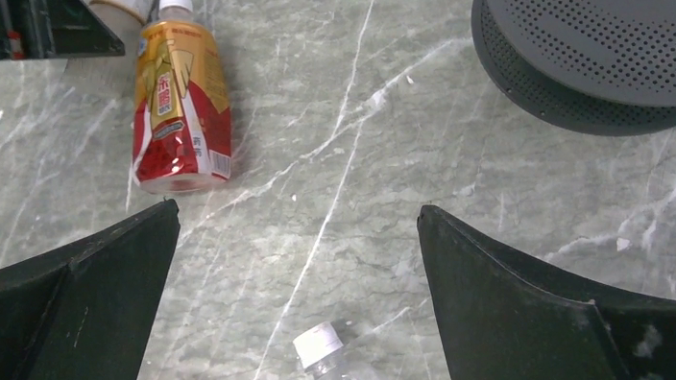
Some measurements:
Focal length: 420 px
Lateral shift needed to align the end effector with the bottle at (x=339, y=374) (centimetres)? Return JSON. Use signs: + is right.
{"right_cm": 2.6}
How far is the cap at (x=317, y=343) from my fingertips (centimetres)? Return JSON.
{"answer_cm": 17.0}
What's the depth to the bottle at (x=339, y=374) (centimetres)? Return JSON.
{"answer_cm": 30.7}
